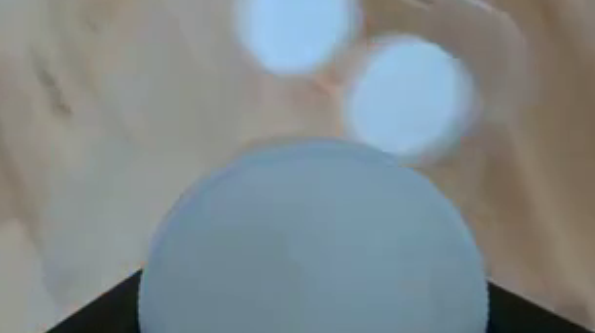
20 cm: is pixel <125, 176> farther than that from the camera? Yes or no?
yes
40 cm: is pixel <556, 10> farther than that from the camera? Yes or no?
no
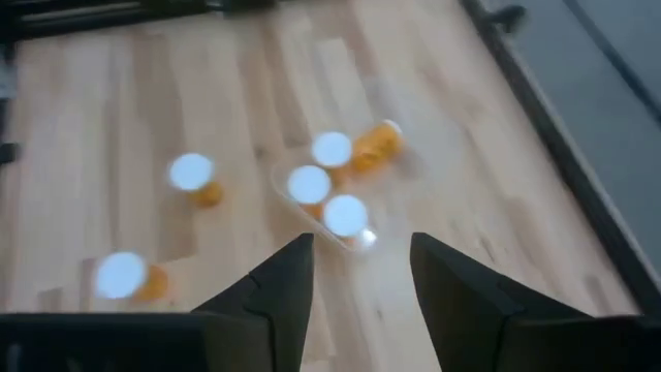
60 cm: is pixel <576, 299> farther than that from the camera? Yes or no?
no
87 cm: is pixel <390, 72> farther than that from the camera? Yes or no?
no
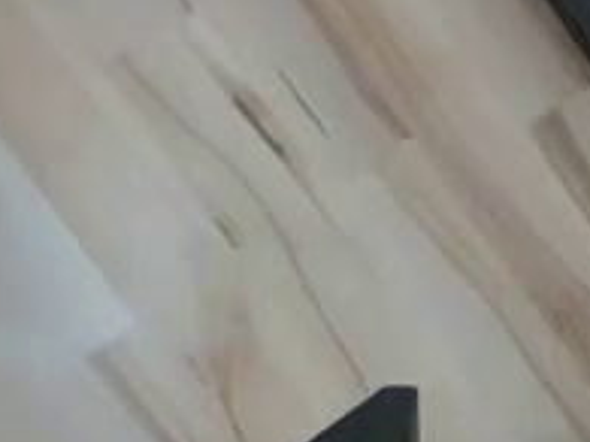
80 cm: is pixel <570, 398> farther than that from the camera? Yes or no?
no
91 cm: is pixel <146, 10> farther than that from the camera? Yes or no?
no
